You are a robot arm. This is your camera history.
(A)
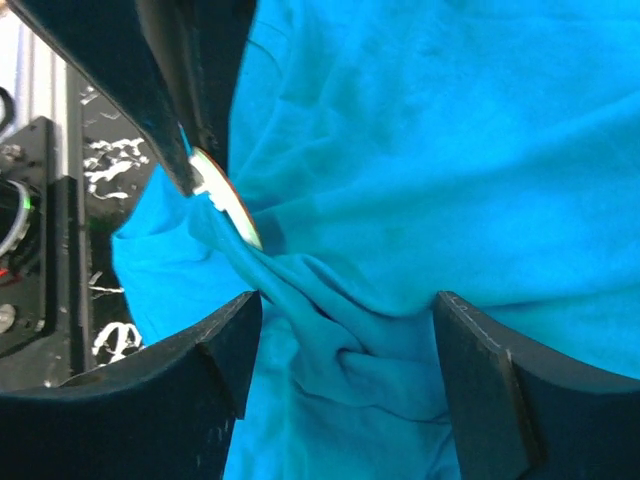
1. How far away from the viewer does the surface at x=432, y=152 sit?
200 mm
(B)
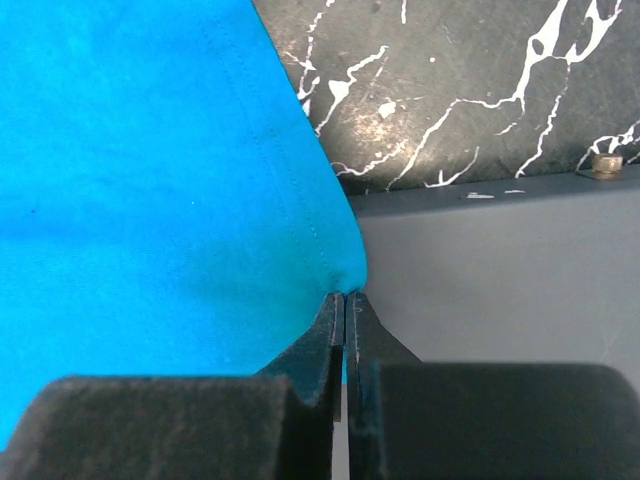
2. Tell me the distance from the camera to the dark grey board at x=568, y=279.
154 mm
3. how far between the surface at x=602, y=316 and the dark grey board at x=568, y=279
24 mm
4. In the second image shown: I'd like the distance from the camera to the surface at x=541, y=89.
174 mm
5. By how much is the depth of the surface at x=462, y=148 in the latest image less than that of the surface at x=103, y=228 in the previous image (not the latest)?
128 mm
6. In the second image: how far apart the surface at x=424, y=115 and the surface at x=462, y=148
22 mm
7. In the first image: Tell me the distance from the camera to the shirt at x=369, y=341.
160 mm
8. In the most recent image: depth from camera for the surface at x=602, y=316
159 mm
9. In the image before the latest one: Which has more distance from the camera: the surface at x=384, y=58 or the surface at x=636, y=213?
The surface at x=384, y=58
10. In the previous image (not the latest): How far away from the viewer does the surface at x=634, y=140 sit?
155 mm
